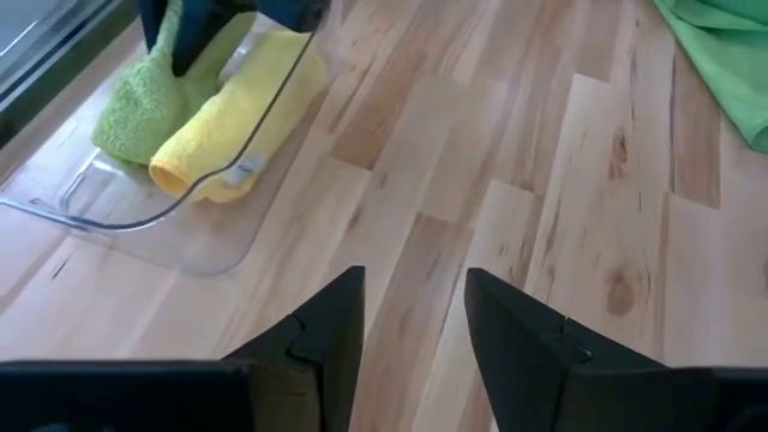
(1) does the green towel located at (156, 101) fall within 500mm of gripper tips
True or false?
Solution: True.
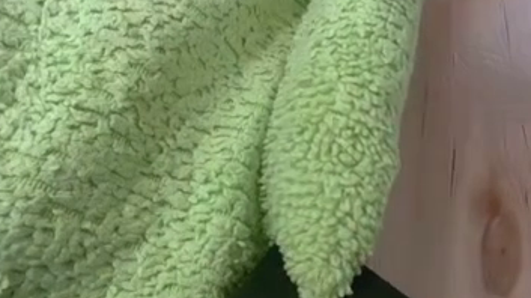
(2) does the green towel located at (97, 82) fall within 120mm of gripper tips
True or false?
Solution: True.
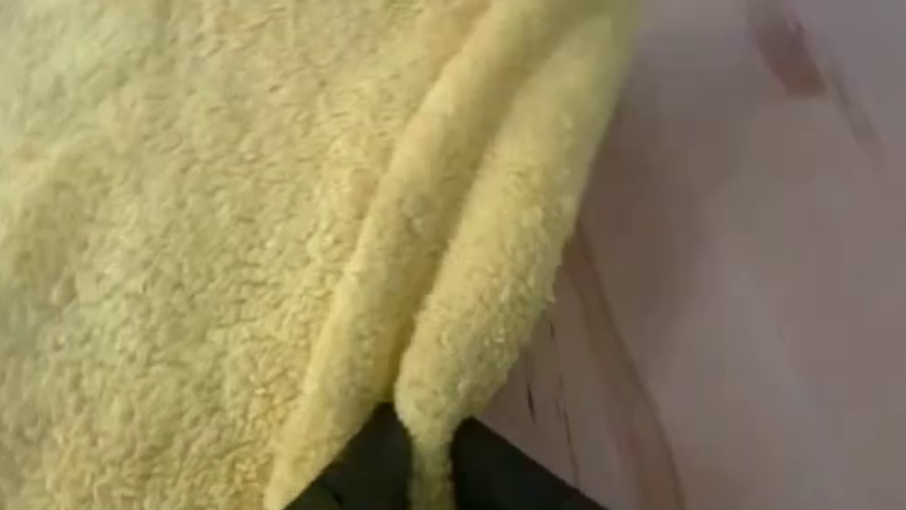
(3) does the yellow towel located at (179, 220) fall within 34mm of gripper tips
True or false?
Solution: False.
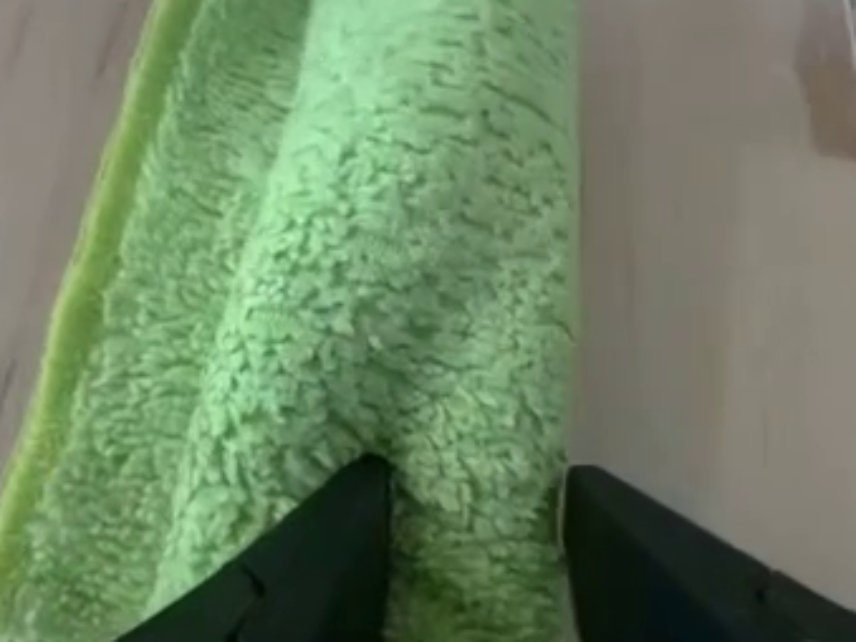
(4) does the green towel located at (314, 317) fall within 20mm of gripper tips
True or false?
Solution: False.
